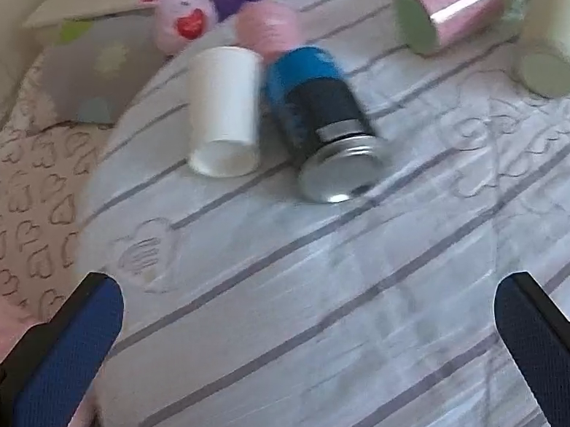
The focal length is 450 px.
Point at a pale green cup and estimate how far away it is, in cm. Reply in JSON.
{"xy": [560, 33], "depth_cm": 30.0}
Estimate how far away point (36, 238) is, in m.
0.923
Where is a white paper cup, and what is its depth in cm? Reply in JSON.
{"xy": [223, 120], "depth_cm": 32.2}
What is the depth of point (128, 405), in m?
0.246
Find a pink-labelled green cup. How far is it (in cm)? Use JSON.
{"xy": [455, 7], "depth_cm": 35.7}
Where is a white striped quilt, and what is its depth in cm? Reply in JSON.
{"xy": [389, 324], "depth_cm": 24.8}
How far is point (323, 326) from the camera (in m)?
0.256
